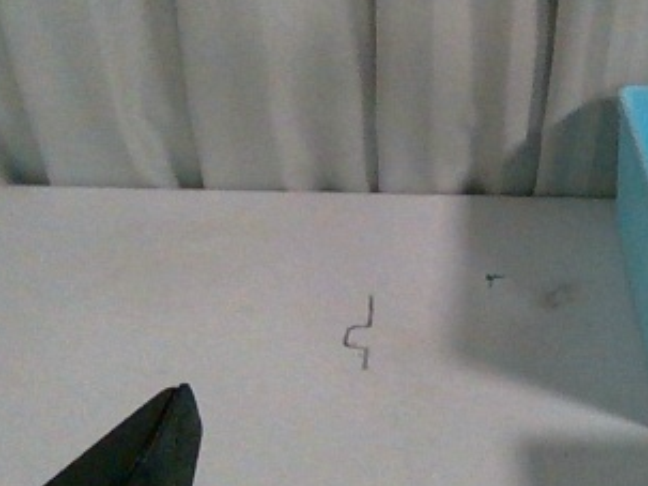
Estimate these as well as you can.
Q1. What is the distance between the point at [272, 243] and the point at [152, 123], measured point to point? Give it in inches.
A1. Approx. 5.3 in

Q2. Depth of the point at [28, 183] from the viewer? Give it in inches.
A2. Approx. 28.1 in

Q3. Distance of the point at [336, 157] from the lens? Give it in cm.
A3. Approx. 65.1 cm

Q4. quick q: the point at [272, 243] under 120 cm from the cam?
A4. Yep

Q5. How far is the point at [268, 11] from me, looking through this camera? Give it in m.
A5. Approx. 0.582 m

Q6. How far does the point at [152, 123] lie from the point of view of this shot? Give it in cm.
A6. Approx. 65.7 cm

